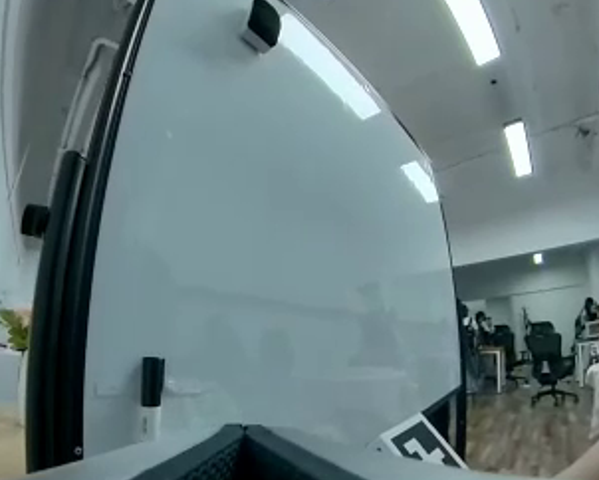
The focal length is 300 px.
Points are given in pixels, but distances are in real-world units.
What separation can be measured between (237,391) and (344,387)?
20.7 cm

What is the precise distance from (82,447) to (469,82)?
156.14 inches

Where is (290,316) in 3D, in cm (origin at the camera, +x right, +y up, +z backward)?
(-0.9, -9.2, -35.6)

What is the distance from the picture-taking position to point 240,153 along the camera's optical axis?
35.6cm

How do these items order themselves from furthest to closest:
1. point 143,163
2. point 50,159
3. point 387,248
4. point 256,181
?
1. point 50,159
2. point 387,248
3. point 256,181
4. point 143,163

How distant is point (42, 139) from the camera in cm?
238.6

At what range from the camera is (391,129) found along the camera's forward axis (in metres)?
0.905

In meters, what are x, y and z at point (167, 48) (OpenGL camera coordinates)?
(-0.144, 0.230, -0.305)

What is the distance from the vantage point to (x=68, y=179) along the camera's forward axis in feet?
0.607

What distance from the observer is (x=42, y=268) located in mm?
158

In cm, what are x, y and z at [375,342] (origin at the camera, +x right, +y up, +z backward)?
(14.1, -18.0, -52.1)

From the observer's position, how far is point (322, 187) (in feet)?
1.597

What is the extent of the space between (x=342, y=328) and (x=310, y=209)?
183 millimetres

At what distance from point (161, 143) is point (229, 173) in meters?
0.084

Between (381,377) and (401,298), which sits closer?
(381,377)

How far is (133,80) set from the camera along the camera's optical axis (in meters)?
0.260

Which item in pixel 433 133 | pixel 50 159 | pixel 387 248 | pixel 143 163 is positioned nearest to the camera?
pixel 143 163

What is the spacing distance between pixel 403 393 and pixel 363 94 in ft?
2.441

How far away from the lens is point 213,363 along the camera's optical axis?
25.6 cm

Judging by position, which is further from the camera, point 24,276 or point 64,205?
point 24,276

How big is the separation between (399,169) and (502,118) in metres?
3.767

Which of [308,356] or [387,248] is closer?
[308,356]

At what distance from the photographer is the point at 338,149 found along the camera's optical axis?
567 mm
